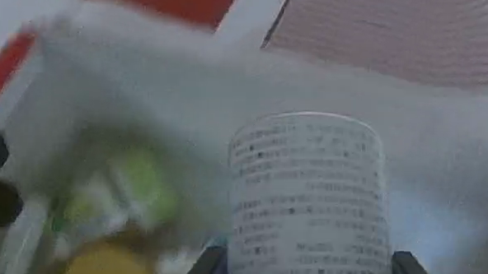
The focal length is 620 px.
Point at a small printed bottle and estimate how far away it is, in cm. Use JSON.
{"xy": [304, 208], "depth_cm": 12.7}
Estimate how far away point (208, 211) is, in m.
0.34
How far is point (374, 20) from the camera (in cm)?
41.9
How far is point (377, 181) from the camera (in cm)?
13.8
